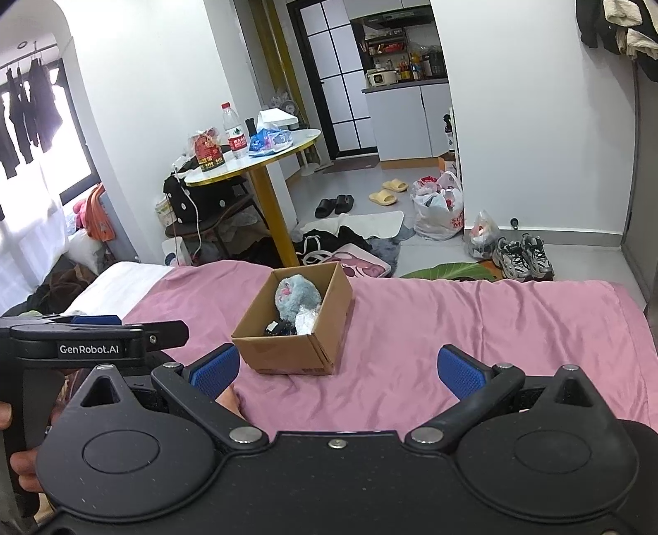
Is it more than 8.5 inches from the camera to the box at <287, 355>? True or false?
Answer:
true
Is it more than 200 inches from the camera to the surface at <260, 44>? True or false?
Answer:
false
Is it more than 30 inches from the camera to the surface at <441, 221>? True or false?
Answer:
true
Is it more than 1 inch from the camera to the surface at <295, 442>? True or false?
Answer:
true
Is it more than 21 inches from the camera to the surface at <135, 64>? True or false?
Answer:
true
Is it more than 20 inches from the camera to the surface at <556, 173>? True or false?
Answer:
true
